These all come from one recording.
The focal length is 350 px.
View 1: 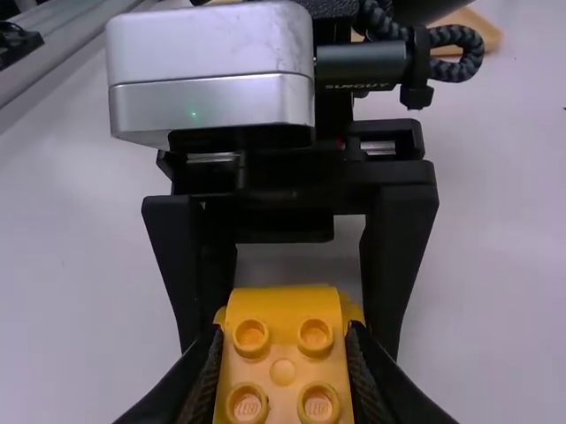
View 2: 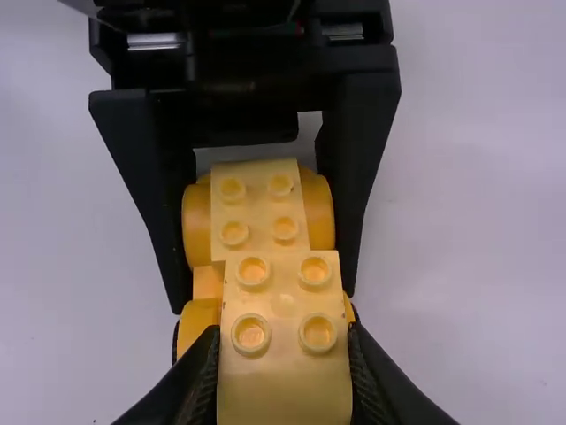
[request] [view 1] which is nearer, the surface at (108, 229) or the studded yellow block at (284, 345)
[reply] The studded yellow block at (284, 345)
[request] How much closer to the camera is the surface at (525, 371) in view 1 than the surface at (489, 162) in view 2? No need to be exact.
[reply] 4 centimeters
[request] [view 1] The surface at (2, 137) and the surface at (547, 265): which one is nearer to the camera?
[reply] The surface at (547, 265)
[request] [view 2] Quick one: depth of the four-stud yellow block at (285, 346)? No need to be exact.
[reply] About 9 centimeters
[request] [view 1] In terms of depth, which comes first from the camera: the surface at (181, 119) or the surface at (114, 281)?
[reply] The surface at (181, 119)
